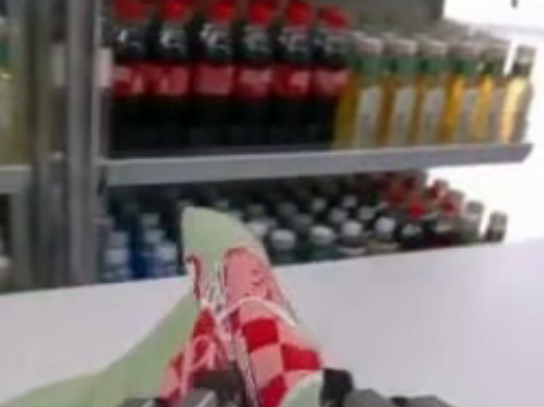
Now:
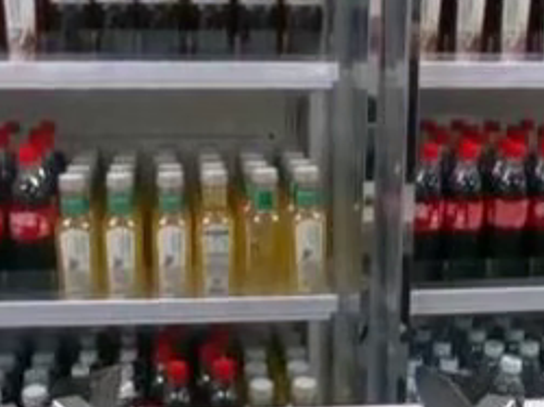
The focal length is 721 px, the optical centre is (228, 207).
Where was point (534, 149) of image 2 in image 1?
[243, 14]
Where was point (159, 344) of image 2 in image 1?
out of view
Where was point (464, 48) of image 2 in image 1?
out of view
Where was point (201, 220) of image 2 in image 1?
out of view
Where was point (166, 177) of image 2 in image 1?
out of view
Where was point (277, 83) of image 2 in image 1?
out of view
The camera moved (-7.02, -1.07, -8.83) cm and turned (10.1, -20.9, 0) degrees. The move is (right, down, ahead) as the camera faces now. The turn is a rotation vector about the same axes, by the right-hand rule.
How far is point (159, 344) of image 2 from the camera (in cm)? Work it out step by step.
Same point in image 1: out of view, so can't triangulate
Estimated depth ~ 121.5 cm
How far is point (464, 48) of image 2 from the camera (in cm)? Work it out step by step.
Same point in image 1: out of view, so can't triangulate
Estimated depth ~ 113.3 cm
